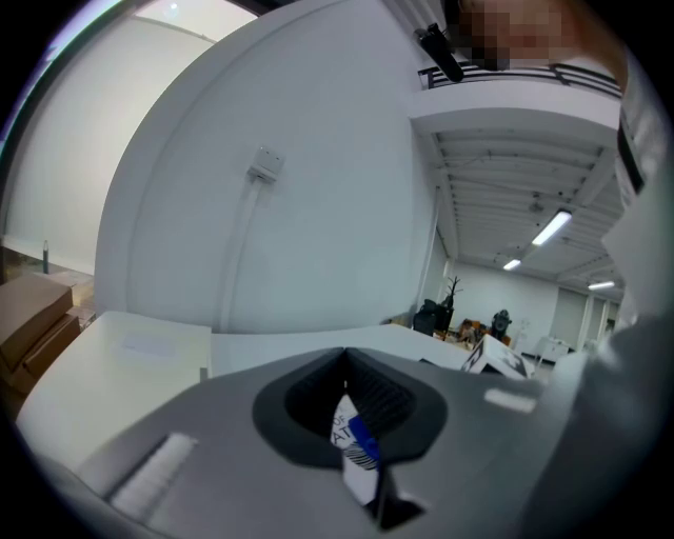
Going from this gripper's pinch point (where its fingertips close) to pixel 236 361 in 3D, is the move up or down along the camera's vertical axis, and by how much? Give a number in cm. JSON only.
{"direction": "down", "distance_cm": 14.9}

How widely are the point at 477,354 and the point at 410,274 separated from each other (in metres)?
1.477

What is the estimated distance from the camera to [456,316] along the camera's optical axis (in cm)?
397.3

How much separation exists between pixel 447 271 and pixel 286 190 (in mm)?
5231

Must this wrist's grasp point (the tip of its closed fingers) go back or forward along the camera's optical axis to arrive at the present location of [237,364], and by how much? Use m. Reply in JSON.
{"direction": "forward", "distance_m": 0.164}

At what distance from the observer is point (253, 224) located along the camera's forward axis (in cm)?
41.6

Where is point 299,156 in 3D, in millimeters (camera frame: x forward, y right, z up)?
(464, -138, 386)

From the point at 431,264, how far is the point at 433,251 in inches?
11.18

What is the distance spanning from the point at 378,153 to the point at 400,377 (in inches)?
40.25

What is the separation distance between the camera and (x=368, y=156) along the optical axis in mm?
711

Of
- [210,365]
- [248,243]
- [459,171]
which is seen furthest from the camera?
[459,171]

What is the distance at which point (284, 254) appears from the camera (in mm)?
508

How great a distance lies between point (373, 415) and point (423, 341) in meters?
0.819

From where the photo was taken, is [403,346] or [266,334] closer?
[266,334]

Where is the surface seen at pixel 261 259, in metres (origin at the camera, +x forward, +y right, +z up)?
(0.454, -0.239, 0.030)

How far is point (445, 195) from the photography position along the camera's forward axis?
196.0 centimetres

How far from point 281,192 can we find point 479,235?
4187 mm

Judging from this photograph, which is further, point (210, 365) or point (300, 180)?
point (300, 180)

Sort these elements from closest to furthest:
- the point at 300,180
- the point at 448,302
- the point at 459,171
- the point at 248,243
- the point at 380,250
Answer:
the point at 248,243
the point at 300,180
the point at 380,250
the point at 459,171
the point at 448,302

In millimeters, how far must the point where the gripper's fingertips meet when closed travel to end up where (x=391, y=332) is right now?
783

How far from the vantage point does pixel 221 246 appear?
0.361 meters

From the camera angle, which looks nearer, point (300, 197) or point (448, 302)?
point (300, 197)

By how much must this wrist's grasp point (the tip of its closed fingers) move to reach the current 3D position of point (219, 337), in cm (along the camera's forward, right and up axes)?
(23.6, -33.1, -13.0)

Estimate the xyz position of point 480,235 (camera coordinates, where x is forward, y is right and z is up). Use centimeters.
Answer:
(287.5, 320.5, 77.8)

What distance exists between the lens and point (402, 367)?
7.3 centimetres

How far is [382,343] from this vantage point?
0.607m

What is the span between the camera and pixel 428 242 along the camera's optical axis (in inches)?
72.78
